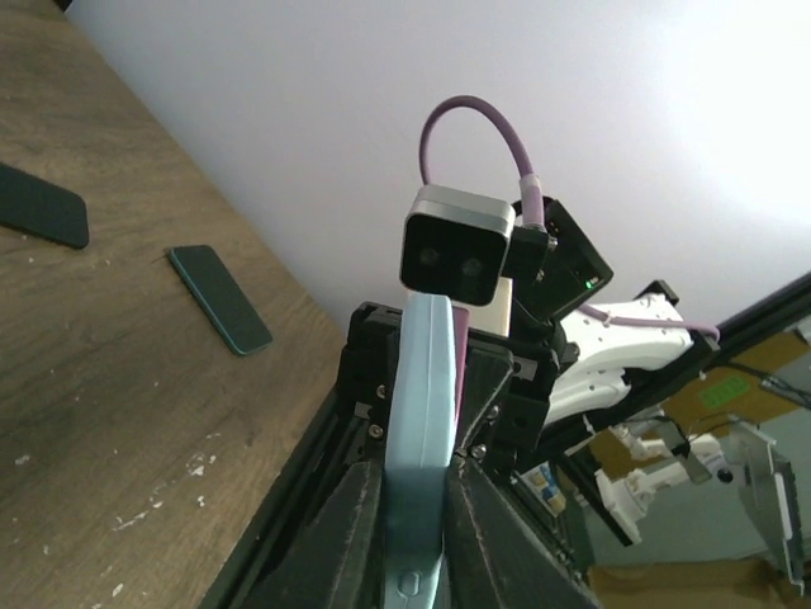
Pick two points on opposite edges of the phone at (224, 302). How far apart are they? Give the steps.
Physical size ~ 14.9 cm
Endpoints: (185, 246), (257, 350)
Apparent size = sqrt((257 - 185)**2 + (350 - 246)**2) = 126 px
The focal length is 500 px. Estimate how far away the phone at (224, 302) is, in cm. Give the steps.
Distance from the camera = focal length * physical size / apparent size = 500 * 14.9 / 126 = 59.1 cm
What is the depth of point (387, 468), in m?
0.086
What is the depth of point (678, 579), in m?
2.860
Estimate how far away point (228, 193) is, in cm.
78.7
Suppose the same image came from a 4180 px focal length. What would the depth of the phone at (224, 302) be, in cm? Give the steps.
Distance from the camera = focal length * physical size / apparent size = 4180 * 14.9 / 126 = 494.3 cm
